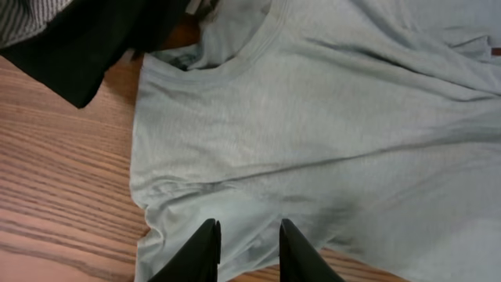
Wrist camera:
From the hand camera's perspective, the pale striped cloth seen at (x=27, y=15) is offset from the gripper centerline by 7 cm up.
The side offset from the fingertips to the pale striped cloth works out to 10 cm to the left.
The pale striped cloth is at a depth of 11 cm.
